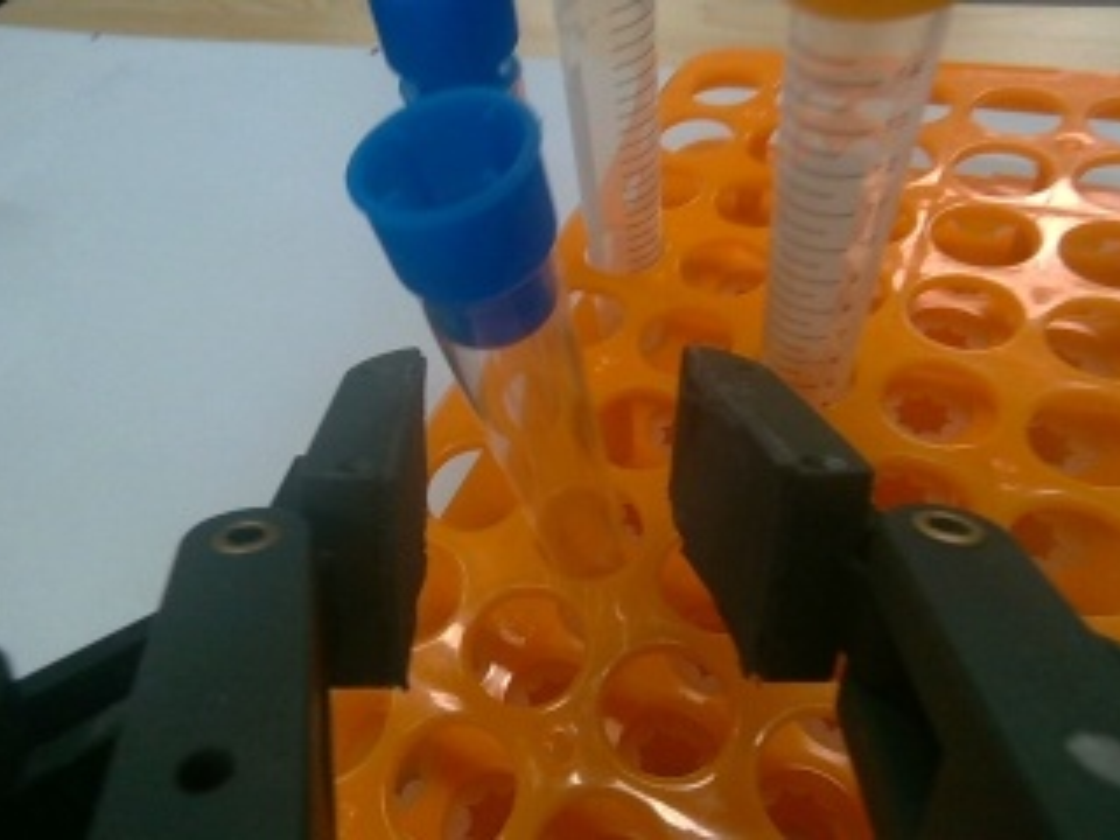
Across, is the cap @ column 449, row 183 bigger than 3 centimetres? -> nope
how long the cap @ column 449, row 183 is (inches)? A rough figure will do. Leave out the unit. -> 1
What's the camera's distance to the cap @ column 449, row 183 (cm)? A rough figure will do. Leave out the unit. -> 7
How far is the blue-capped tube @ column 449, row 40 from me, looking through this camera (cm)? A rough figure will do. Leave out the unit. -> 8
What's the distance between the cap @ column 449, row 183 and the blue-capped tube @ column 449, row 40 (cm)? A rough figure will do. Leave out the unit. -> 2
